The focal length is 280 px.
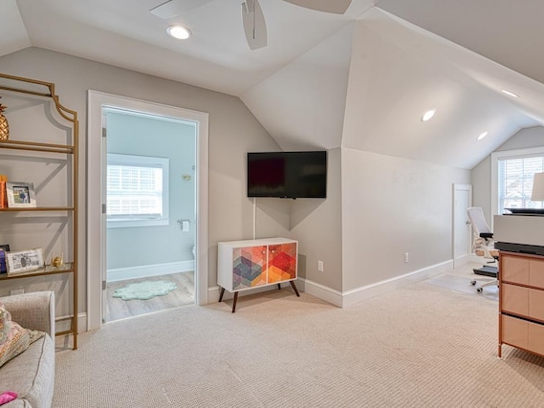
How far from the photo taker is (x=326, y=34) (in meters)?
2.25

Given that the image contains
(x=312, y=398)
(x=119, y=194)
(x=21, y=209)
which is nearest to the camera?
(x=312, y=398)

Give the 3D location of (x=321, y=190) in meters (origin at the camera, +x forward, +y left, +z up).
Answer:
(3.46, -0.62, 0.16)

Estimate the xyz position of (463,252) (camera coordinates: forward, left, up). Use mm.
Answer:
(5245, -3630, -925)

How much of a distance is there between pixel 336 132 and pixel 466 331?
2385 millimetres

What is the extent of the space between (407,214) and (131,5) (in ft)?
13.0

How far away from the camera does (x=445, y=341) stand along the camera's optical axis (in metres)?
2.48

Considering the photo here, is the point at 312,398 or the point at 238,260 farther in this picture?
the point at 238,260

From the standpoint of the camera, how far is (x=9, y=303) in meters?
1.71

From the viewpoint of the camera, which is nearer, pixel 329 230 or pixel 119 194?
pixel 329 230

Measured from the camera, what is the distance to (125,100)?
2878 millimetres

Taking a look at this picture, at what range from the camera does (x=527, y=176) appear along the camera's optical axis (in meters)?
4.94

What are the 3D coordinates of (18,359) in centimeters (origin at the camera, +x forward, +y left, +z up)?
(147, 129, -79)

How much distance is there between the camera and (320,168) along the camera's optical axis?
11.3 feet

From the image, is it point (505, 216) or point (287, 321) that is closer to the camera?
point (505, 216)

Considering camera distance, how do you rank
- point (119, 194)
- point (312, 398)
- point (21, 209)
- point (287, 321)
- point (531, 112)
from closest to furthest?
1. point (312, 398)
2. point (21, 209)
3. point (287, 321)
4. point (531, 112)
5. point (119, 194)

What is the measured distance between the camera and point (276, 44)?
2389 millimetres

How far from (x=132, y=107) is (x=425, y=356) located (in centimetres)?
353

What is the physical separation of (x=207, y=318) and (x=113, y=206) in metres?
2.60

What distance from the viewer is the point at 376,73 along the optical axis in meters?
2.57

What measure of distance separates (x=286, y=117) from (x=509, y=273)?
265 centimetres

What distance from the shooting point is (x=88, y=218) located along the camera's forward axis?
107 inches

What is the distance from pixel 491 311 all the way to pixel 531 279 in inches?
53.3
